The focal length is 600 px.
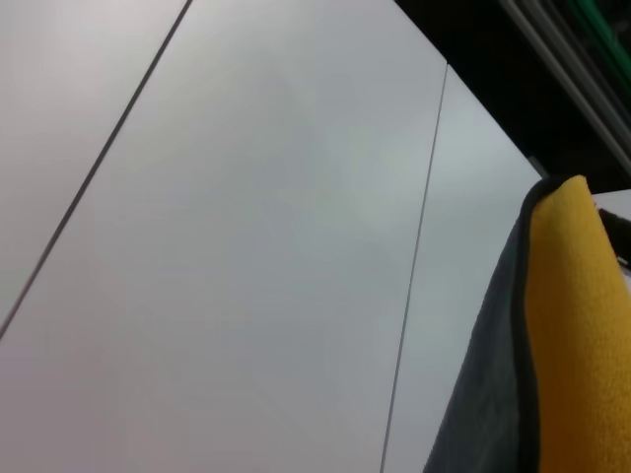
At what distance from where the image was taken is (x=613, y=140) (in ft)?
7.342

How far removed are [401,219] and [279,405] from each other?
0.303m

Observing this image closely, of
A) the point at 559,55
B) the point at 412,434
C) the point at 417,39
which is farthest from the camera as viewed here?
the point at 559,55

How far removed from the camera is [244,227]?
0.567 m

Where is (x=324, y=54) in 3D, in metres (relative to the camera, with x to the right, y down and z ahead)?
(0.018, -0.223, 0.723)

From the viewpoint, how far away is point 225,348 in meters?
0.521

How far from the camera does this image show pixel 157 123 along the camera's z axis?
532 millimetres

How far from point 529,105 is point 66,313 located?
223.2 cm

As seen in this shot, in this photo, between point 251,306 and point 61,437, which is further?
point 251,306

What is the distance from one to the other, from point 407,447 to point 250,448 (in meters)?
0.213

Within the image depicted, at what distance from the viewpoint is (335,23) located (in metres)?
0.757

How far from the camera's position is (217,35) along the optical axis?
60.9 cm

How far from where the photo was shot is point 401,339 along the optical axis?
2.270 feet

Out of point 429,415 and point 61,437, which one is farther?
point 429,415

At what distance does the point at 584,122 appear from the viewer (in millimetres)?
2299

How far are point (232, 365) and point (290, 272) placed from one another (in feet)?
0.380

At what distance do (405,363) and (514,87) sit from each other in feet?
6.147

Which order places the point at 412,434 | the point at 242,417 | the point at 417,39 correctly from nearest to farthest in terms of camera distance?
the point at 242,417
the point at 412,434
the point at 417,39

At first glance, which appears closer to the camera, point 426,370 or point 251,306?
point 251,306

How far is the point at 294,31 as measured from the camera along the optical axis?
0.695m

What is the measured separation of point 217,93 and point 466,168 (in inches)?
17.75

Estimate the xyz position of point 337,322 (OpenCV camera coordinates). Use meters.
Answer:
(0.029, 0.086, 0.623)

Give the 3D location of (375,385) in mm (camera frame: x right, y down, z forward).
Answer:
(69, 156, 641)
